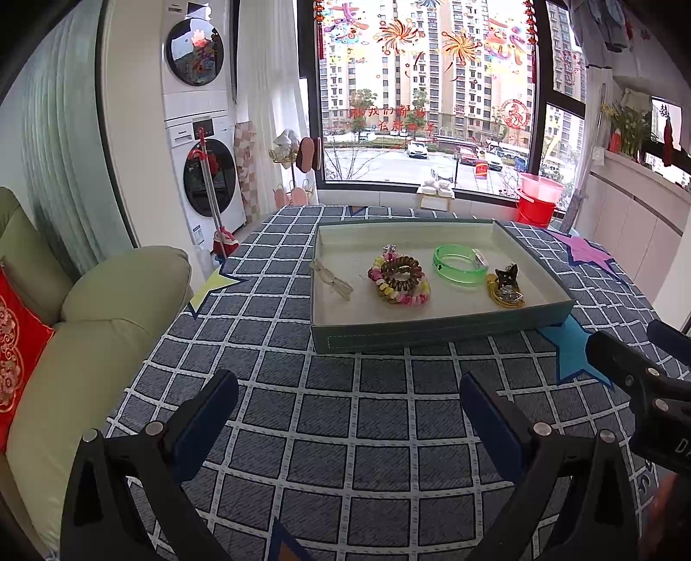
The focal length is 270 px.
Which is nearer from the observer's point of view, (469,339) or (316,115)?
(469,339)

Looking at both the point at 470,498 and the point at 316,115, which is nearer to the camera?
the point at 470,498

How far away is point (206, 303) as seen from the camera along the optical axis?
0.29m

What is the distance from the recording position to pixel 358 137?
1.81 meters

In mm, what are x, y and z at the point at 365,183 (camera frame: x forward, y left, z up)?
(1991, -137, 893)

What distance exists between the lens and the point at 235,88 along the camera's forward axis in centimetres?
145.7

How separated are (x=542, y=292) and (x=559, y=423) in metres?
0.19

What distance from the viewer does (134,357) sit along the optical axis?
34.8 centimetres

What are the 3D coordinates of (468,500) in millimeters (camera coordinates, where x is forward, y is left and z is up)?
(121, -78, -133)

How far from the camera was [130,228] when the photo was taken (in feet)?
2.11

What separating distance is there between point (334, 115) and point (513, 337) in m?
2.08

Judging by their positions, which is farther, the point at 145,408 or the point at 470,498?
the point at 145,408

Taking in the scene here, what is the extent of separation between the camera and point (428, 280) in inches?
12.03

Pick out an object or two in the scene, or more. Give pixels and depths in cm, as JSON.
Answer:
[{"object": "desk", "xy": [346, 414], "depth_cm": 18.2}]

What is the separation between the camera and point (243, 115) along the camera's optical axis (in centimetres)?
155.5

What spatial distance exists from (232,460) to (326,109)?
2180mm

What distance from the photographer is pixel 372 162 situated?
75.67 inches

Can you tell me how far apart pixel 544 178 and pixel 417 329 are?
7.347ft
